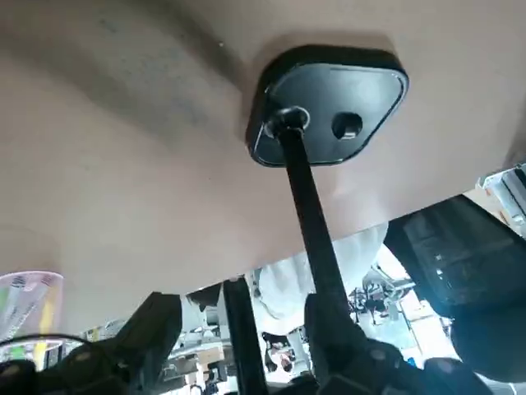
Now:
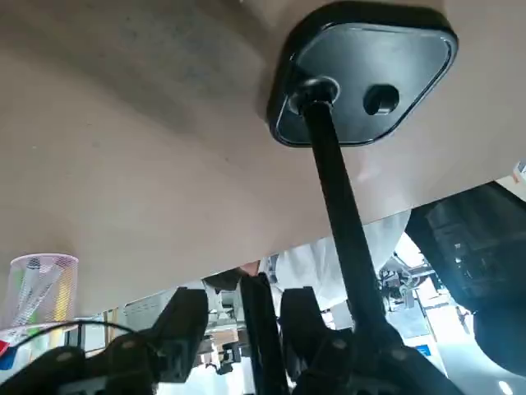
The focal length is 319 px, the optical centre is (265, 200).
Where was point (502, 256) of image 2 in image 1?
[475, 266]
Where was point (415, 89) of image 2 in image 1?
[376, 116]
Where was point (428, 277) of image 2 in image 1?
[411, 289]
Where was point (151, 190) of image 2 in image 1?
[138, 208]
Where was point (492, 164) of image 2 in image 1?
[456, 180]
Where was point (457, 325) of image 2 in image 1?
[442, 337]
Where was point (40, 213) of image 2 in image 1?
[29, 231]
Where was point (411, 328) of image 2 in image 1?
[397, 341]
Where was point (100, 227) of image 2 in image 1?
[87, 244]
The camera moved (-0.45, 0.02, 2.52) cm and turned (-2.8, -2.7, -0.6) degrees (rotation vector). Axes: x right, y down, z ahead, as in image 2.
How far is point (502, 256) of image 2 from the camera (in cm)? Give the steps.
Match in image 1: (475, 266)
Lens distortion: small
With the camera's turn undone = (475, 266) rotated by (2.8, 2.7, 0.6) degrees = (495, 254)
Parallax in x = 495 - 502 = -7 px, too small to triangulate
Depth by eye ≈ 84.9 cm
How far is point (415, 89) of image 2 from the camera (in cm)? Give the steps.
Match in image 1: (376, 116)
Lens distortion: small
With the camera's turn undone = (376, 116) rotated by (2.8, 2.7, 0.6) degrees = (396, 99)
Parallax in x = 396 - 415 = -19 px
Pixels from centre = 396 - 265 = 131 px
Depth = (focal length * move right - pixels from centre * move ahead) / parallax = (319 * (-0.45) - 131 * 2.52) / (-19) = (-143.55 - 330.12) / (-19) = -473.67 / (-19) = 24.9 cm
